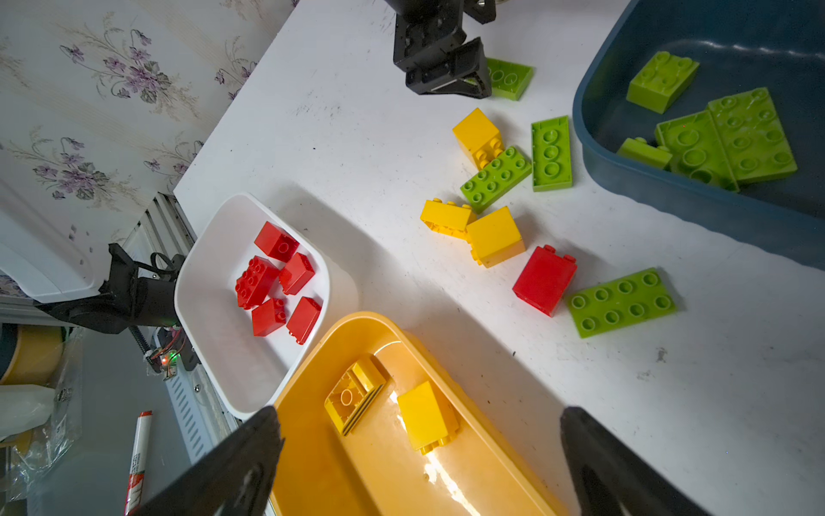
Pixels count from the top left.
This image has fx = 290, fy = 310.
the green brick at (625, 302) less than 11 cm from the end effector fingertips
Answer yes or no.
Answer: no
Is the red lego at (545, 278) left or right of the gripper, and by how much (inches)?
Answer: right 3.8 in
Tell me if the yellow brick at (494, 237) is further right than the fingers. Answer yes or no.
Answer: yes
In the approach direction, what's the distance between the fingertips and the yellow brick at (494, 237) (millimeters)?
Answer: 161 mm
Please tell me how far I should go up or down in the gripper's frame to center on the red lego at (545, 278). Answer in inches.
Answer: down 0.9 in
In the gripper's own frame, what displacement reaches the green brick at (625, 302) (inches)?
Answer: right 6.0 in / down 1.4 in / forward 4.3 in
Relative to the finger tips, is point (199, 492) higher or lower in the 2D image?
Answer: lower
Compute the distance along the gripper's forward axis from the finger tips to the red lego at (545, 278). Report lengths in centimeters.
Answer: 12.3 cm
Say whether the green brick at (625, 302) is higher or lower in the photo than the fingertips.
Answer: higher
